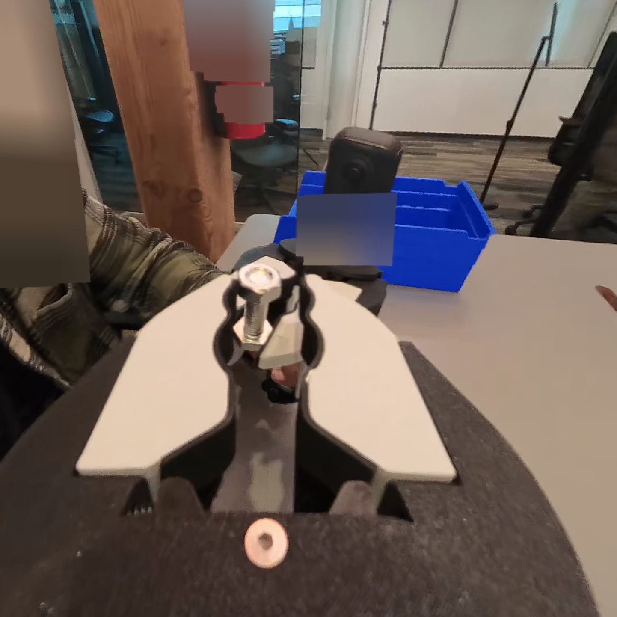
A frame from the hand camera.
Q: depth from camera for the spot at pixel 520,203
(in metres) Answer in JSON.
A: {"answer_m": 2.915}
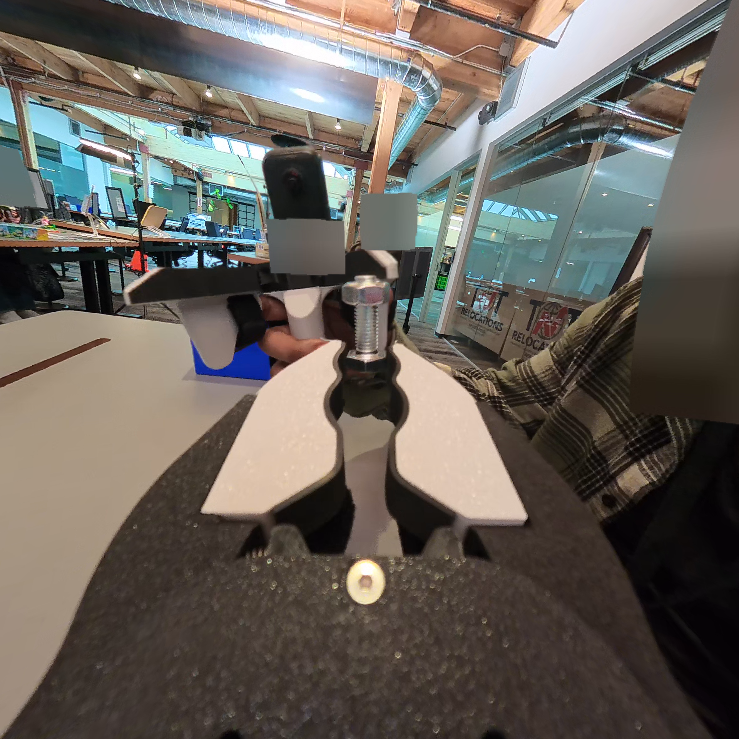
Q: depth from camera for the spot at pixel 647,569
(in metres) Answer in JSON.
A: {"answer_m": 0.251}
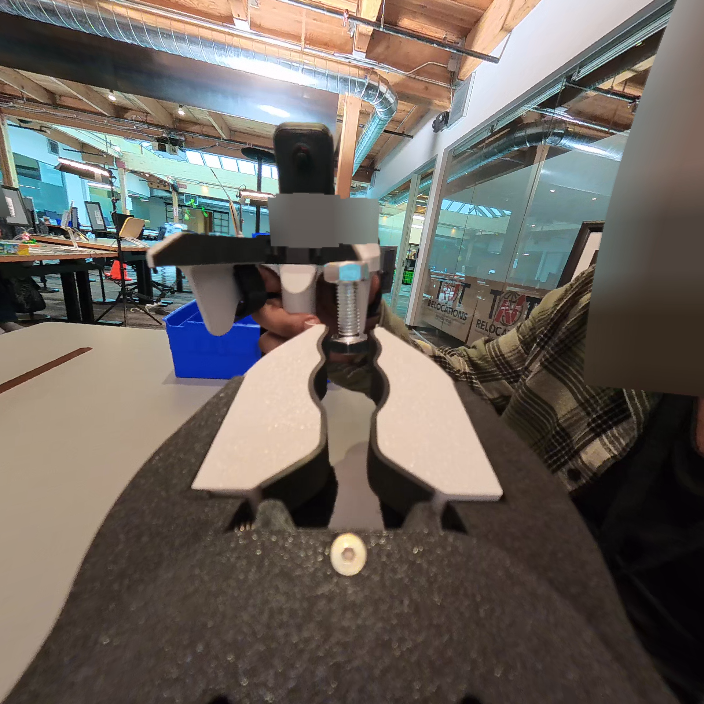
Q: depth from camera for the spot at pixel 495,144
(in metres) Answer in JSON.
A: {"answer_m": 3.045}
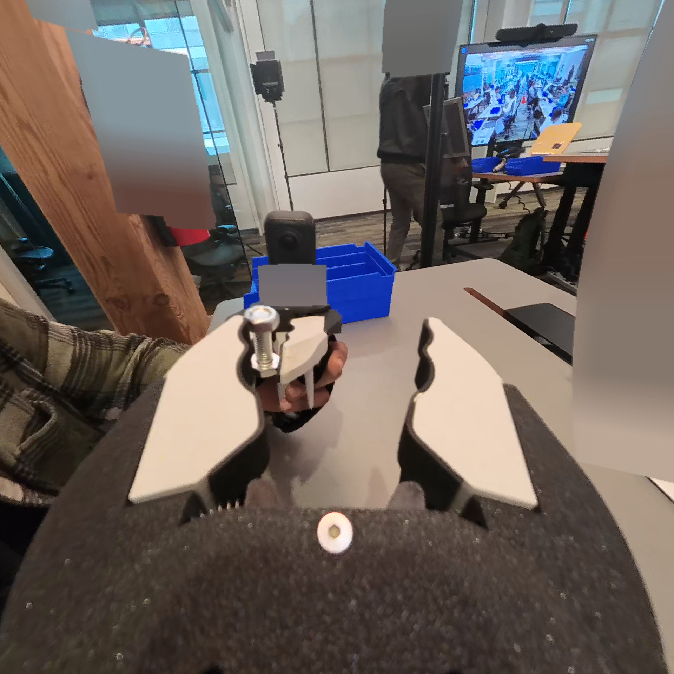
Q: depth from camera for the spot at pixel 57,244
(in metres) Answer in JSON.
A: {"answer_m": 3.125}
